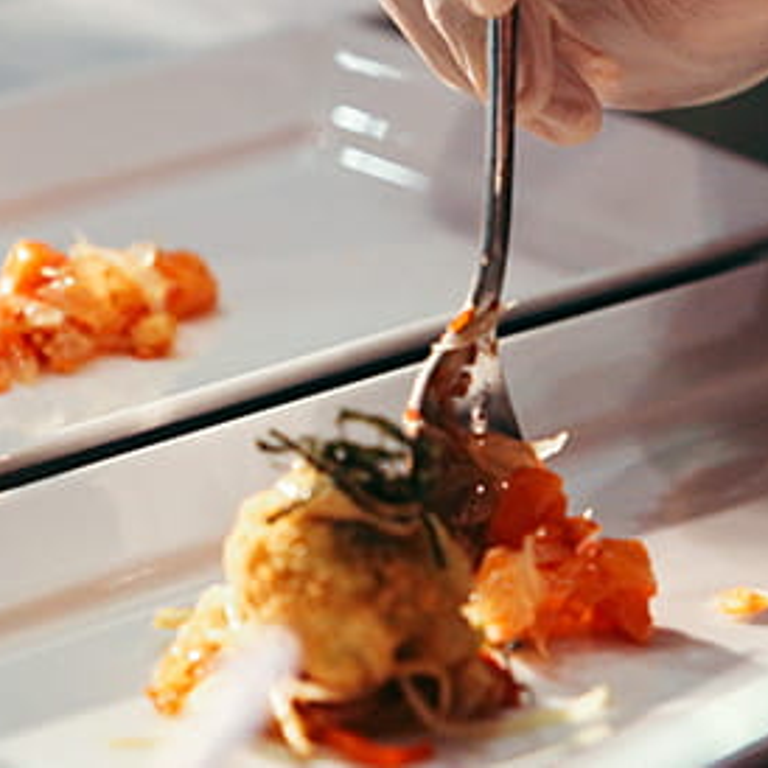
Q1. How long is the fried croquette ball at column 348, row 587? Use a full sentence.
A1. The longest side of the fried croquette ball at column 348, row 587 is approximately 0.050m.

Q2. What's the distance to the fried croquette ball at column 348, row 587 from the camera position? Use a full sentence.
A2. As far as I can tell, the fried croquette ball at column 348, row 587 is 0.697m from the camera.

